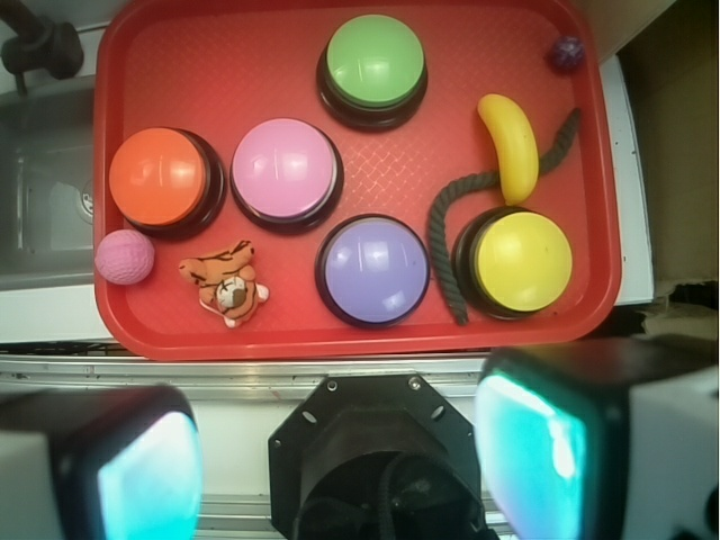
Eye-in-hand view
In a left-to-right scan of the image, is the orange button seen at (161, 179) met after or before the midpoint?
before
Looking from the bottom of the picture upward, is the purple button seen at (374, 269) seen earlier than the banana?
yes
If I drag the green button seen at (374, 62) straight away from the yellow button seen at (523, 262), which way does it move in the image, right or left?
left
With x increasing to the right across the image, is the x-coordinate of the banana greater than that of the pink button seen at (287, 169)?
yes
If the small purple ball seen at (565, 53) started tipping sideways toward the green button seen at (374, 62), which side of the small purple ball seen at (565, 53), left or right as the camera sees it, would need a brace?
left
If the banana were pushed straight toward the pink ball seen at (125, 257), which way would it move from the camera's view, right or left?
left
